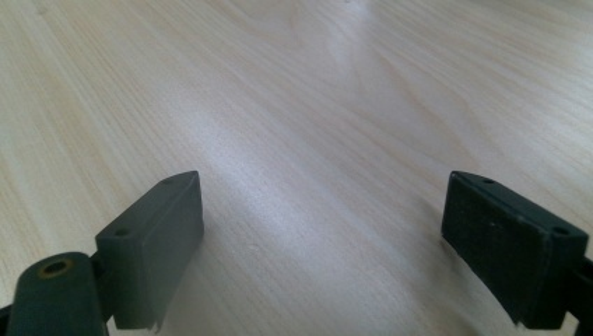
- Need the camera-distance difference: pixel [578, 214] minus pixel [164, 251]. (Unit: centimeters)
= 4.2
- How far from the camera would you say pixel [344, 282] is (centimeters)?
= 9.6
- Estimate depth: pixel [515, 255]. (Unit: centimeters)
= 6.5
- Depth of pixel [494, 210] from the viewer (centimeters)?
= 7.0
